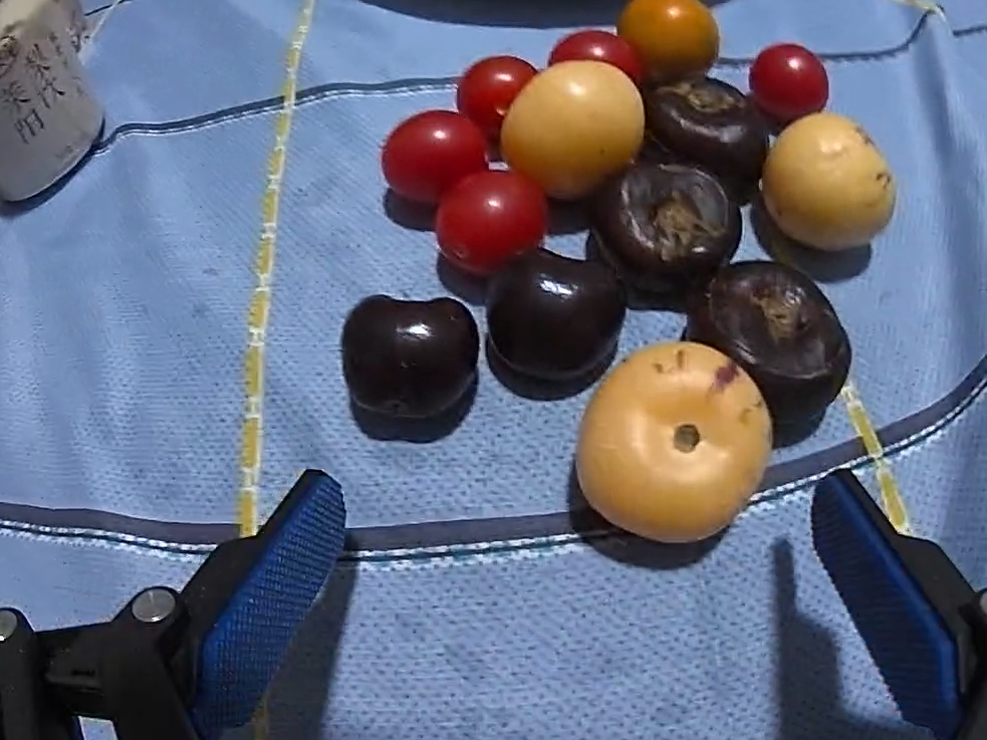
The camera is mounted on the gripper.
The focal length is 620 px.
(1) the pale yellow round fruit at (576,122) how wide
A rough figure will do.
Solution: About 4 cm.
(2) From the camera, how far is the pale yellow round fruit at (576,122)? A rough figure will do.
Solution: About 16 cm.
